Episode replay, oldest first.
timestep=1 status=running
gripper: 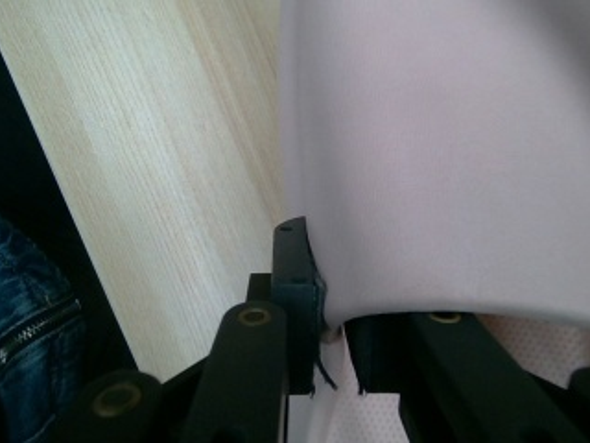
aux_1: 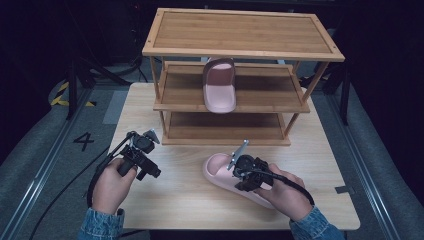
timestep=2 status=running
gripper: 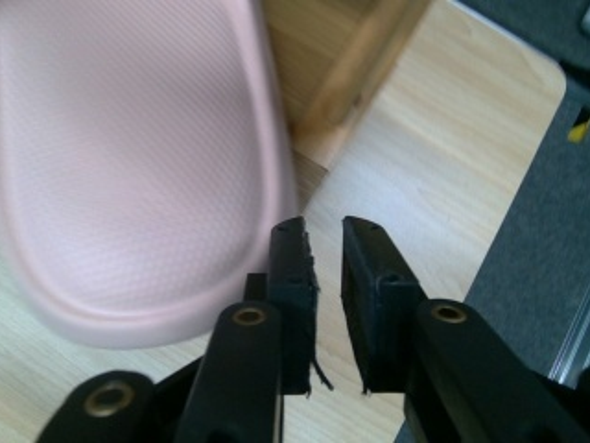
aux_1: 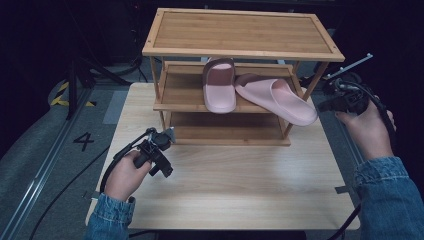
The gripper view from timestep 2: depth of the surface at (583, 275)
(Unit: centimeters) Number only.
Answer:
100.6
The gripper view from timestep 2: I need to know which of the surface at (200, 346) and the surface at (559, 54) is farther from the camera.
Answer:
surface at (559, 54)
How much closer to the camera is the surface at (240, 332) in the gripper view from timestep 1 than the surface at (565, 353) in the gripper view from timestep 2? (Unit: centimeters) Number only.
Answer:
90.1
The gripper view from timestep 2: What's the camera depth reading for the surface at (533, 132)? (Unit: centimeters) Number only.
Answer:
36.6
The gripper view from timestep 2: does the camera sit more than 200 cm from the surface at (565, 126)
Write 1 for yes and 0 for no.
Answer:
0
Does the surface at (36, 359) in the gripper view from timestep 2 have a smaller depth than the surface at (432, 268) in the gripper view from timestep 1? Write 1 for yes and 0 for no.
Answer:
0
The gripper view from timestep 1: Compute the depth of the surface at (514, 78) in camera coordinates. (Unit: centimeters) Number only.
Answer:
8.7
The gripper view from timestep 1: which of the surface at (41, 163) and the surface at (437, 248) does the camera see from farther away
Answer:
surface at (41, 163)
